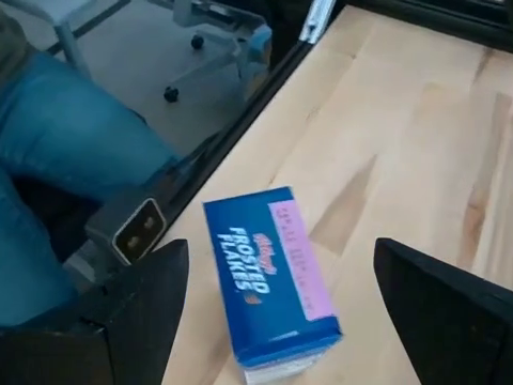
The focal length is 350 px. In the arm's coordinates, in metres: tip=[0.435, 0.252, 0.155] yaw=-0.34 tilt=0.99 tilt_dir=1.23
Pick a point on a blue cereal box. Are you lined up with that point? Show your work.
Blue cereal box: at (284, 329)
Going straight down, the gripper lands at: (278, 293)
Gap right in the image: about 0.002 m
Gap up in the image: about -0.014 m
Image right, in the arm's axes = (cos(yaw), sin(yaw)) = (cos(-0.34), sin(-0.34)) = (0.943, -0.333)
Image up, in the arm's axes = (-sin(yaw), cos(yaw)) = (0.333, 0.943)
Move = gap right * image right + gap up * image up = 0.002 * (0.943, -0.333) + (-0.014) * (0.333, 0.943) = (-0.003, -0.014) m
New position = tip + move = (0.435, 0.252) + (-0.003, -0.014) = (0.432, 0.238) m
Length of the move = sqrt((-0.003)^2 + (-0.014)^2) = 0.014 m
Lined up (within 0.02 m)? 0.014 < 0.02, so yes
